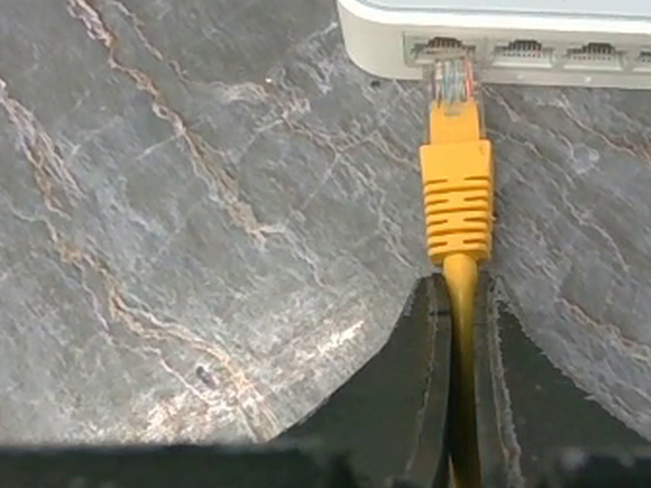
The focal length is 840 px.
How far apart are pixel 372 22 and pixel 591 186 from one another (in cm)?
5.5

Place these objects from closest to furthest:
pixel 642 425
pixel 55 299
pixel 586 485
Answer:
pixel 586 485, pixel 642 425, pixel 55 299

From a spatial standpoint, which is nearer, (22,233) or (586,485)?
(586,485)

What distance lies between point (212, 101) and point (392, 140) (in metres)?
0.04

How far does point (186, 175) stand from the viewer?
17.6cm

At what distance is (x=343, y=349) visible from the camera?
160 millimetres

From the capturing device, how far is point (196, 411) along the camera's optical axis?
161mm

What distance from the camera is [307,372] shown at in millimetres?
160

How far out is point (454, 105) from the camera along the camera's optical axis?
0.508ft

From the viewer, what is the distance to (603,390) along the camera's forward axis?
0.15 m

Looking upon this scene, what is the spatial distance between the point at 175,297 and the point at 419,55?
6.7 centimetres

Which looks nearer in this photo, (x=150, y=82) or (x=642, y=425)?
(x=642, y=425)

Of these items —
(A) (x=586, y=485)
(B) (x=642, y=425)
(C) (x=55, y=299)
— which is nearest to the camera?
(A) (x=586, y=485)

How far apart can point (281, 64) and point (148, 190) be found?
3.8 cm

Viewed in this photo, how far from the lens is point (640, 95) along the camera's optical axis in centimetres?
16.9

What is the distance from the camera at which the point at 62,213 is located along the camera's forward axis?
0.18 metres

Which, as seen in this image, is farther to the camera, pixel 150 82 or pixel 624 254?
pixel 150 82

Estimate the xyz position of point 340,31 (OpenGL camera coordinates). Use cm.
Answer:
(0.4, 4.6, -18.3)

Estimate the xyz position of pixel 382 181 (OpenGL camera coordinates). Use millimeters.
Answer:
(12, 13, -170)

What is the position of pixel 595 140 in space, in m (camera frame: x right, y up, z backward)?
(0.056, 0.021, -0.167)

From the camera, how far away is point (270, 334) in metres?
0.16

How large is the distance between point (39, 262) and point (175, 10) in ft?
0.20
